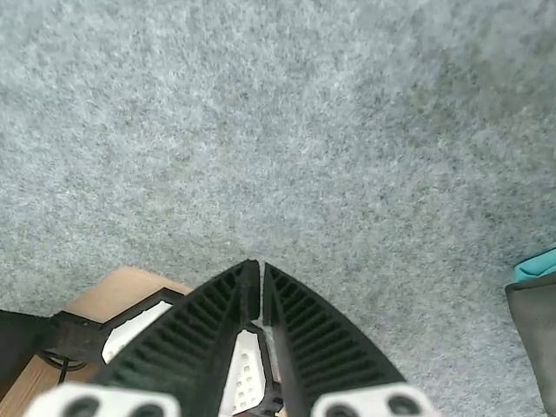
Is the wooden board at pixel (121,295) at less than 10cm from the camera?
No
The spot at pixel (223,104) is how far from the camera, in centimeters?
~18.4cm
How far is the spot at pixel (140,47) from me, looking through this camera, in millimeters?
~173mm
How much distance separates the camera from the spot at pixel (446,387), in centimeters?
~26.8cm
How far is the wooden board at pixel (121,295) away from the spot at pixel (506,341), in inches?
~9.7in
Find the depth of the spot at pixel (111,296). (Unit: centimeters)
~25.1cm
